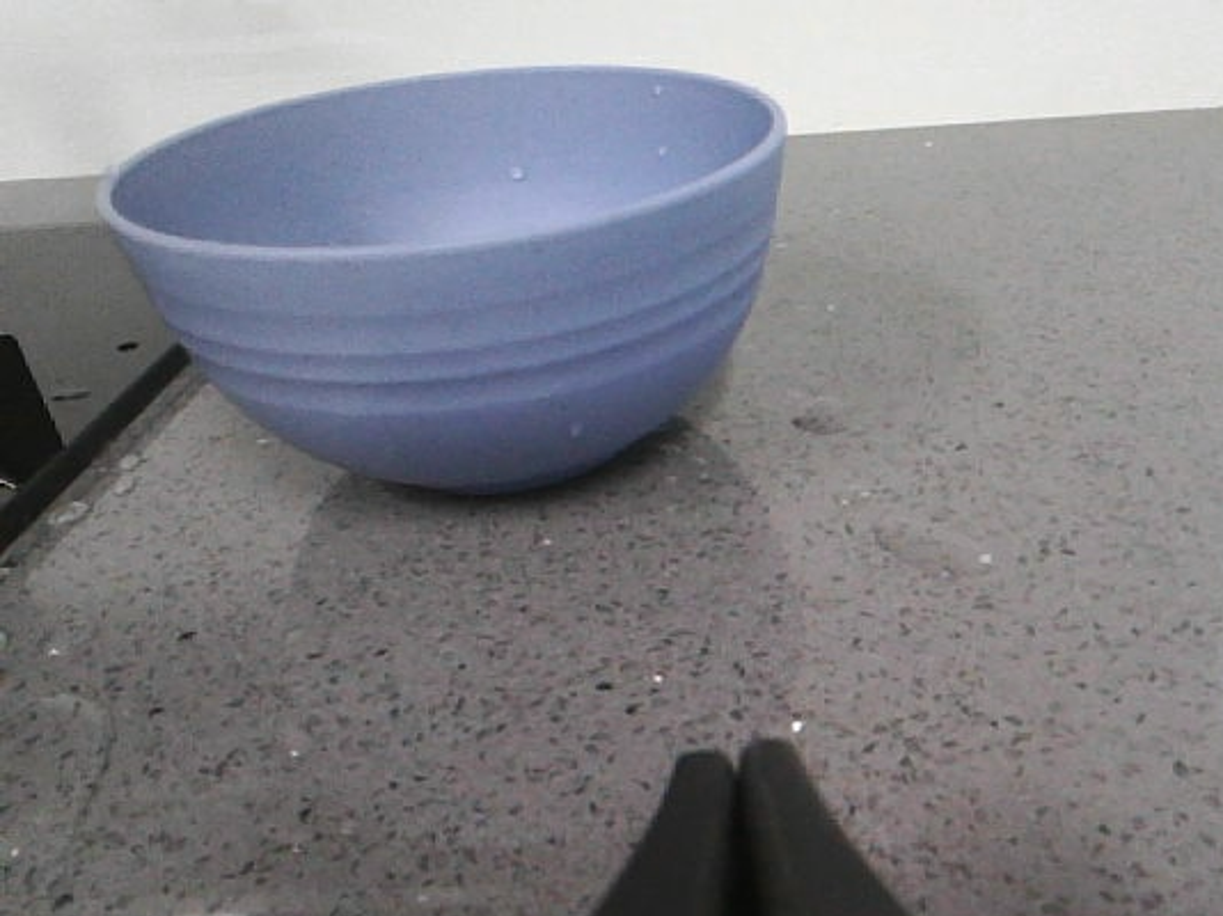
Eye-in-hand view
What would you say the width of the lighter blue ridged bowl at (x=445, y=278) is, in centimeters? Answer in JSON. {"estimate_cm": 12.3}
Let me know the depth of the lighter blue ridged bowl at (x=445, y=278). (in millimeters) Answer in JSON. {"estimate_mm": 194}
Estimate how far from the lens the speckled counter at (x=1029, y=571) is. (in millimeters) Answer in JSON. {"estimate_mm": 228}
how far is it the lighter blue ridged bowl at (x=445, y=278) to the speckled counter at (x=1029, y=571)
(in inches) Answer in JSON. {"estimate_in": 5.0}
